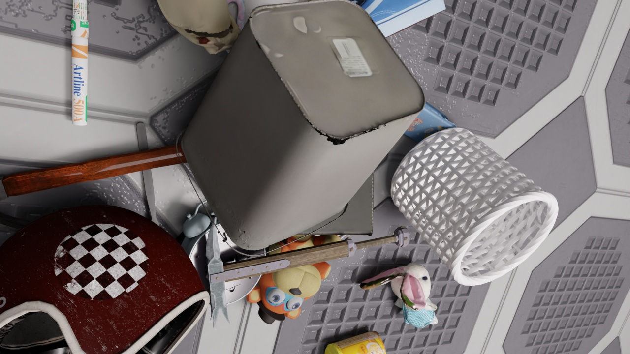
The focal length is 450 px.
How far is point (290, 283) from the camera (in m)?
0.67
